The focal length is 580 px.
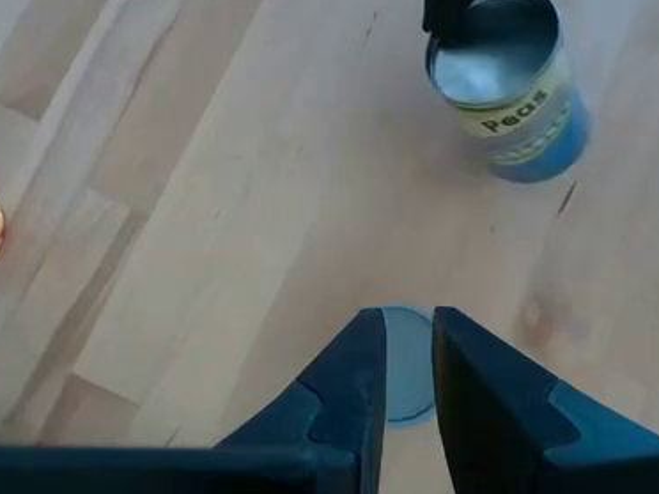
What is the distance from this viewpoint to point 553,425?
0.204ft

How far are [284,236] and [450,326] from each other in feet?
0.904

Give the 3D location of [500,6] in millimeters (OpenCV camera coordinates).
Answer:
(86, -121, 280)

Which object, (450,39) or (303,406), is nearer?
(303,406)

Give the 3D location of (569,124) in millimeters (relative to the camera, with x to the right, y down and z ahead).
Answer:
(139, -71, 324)

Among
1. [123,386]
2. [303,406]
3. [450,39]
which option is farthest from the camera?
[123,386]

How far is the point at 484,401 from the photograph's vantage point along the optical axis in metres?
0.073

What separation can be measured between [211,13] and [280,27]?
0.048m

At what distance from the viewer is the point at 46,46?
38.2cm

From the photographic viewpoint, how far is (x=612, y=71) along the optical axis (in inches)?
14.85

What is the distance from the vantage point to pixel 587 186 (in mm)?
368

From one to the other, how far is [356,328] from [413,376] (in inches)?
8.55

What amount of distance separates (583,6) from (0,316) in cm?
43.3

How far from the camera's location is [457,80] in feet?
0.934

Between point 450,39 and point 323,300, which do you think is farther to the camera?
point 323,300

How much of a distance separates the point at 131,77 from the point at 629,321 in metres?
0.359

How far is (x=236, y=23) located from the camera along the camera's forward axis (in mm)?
383

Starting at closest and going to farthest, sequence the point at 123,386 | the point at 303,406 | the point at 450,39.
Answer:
the point at 303,406
the point at 450,39
the point at 123,386

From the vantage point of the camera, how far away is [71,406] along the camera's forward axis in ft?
1.162

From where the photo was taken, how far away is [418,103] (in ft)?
1.233

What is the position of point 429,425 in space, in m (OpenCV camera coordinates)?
(0.061, 0.109, 0.351)

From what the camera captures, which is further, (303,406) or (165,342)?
(165,342)

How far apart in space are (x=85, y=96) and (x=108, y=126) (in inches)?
1.03
